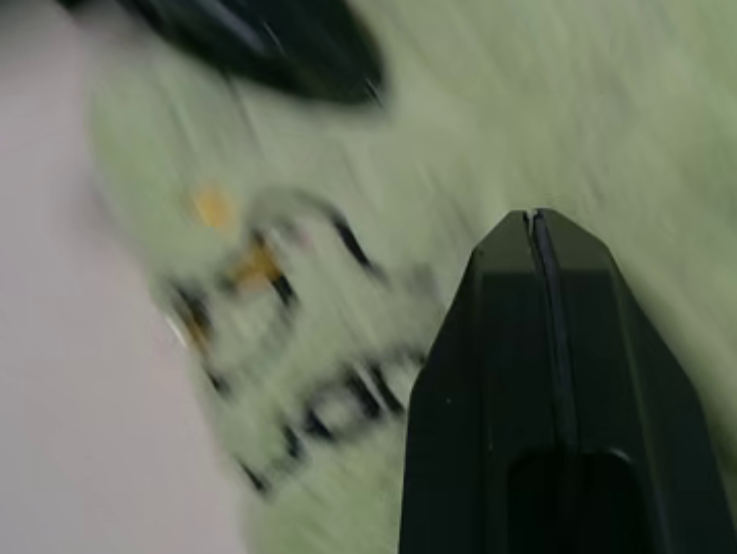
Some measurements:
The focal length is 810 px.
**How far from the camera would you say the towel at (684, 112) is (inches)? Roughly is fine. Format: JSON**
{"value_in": 5}

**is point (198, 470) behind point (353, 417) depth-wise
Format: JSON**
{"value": true}

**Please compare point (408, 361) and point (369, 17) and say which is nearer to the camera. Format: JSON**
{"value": "point (408, 361)"}

